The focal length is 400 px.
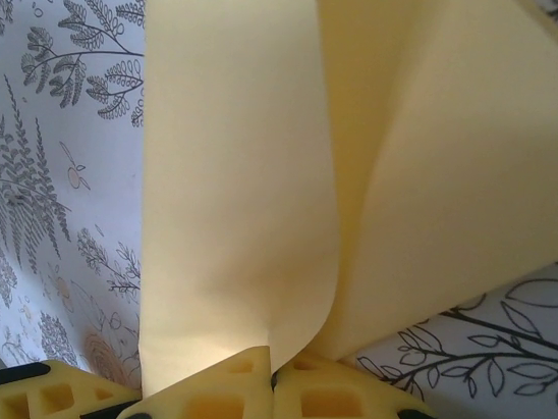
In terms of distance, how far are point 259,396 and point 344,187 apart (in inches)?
1.53

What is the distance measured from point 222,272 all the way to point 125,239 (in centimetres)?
4.9

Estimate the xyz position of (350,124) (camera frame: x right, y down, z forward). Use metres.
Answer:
(0.012, -0.014, 0.066)

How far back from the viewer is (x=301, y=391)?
0.069 meters

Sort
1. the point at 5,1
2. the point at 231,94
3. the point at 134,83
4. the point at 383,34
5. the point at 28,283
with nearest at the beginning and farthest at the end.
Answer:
the point at 383,34
the point at 231,94
the point at 134,83
the point at 5,1
the point at 28,283

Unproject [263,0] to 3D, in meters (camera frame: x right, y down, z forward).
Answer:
(-0.003, -0.037, 0.070)

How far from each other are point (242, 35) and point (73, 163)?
93mm

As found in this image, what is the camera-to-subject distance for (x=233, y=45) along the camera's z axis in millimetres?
76

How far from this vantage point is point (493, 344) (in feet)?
0.199

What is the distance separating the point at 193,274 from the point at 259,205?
0.031 metres

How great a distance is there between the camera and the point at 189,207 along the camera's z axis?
0.316 feet

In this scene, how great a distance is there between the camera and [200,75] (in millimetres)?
83

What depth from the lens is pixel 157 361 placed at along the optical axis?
0.124 metres

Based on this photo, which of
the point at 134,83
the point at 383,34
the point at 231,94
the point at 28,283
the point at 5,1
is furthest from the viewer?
the point at 28,283

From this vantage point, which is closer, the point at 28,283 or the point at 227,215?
the point at 227,215

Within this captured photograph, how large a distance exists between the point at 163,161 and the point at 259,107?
34 mm

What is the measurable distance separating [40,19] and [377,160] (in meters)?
0.123

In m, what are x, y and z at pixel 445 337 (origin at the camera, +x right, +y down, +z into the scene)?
(0.027, 0.021, 0.066)

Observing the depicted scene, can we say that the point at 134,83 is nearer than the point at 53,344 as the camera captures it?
Yes

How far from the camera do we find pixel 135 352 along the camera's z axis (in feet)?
0.483

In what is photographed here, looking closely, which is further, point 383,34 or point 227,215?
point 227,215

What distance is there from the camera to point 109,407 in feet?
0.453

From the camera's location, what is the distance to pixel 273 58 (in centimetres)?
7.2
